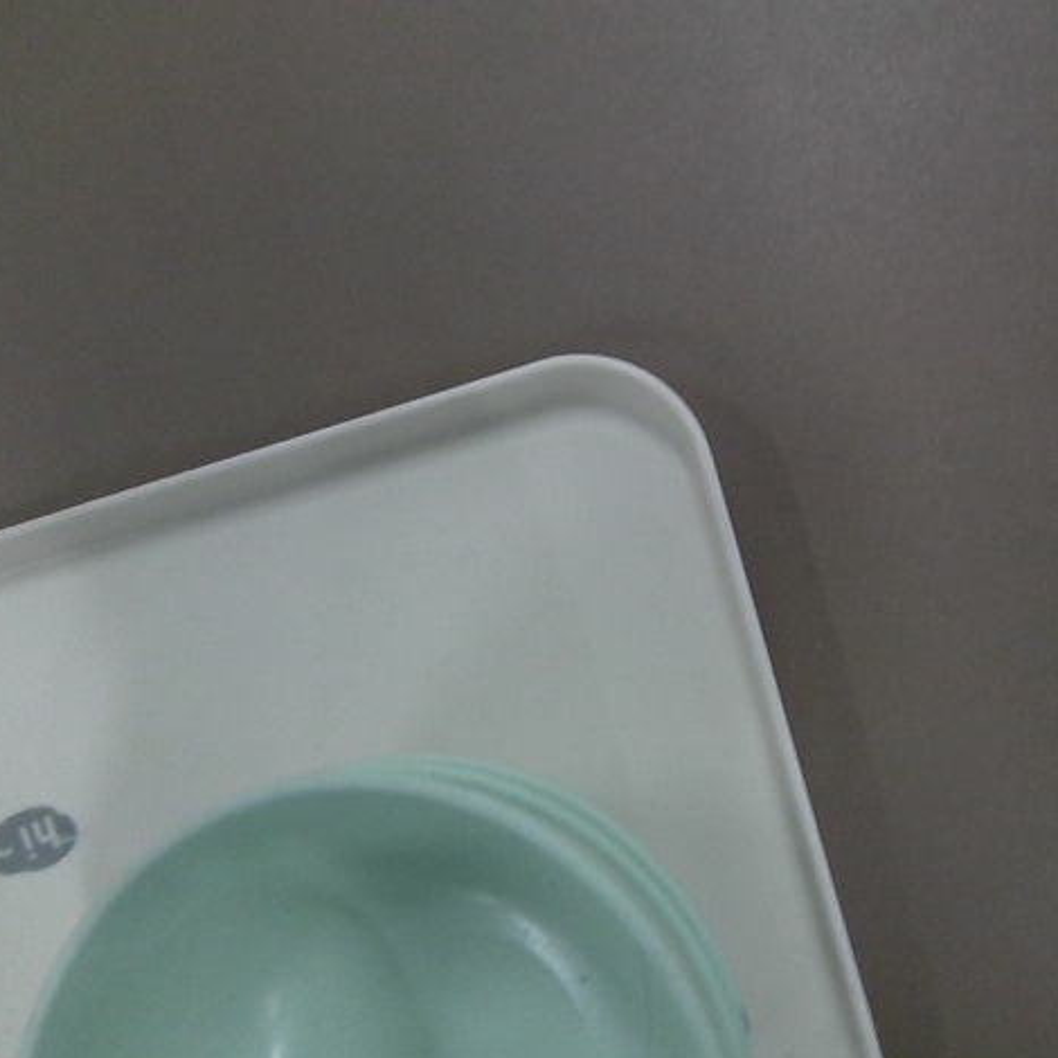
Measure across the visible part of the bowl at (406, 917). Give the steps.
Real size ≈ 12.8 cm
Edge pixels: (91, 919), (701, 919)
Size in pixels = 701 - 91 = 610 px
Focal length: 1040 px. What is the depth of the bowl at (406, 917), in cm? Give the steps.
Distance from the camera = focal length × real size / size in pixels = 1040 × 12.8 / 610 = 21.8 cm
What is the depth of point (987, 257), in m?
0.261
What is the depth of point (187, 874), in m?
0.201
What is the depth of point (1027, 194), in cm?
26.1
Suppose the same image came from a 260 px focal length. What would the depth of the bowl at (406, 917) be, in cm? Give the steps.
Distance from the camera = focal length × real size / size in pixels = 260 × 12.8 / 610 = 5.5 cm
